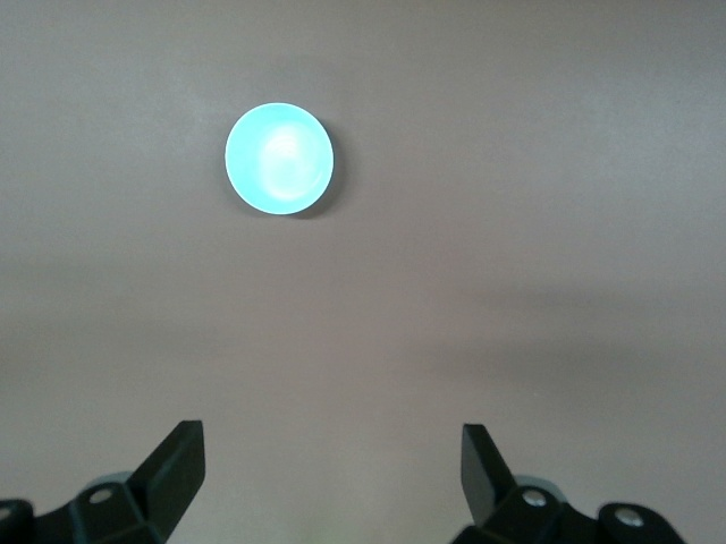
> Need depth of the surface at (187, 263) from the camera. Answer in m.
About 0.547 metres.
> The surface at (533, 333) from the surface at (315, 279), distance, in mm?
roughly 280 millimetres
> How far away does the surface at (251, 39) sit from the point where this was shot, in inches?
19.4 inches or so.
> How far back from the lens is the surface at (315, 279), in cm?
54.5 centimetres or so.
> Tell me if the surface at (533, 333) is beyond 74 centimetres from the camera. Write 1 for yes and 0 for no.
0
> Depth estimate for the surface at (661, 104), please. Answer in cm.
Approximately 49.1 centimetres.
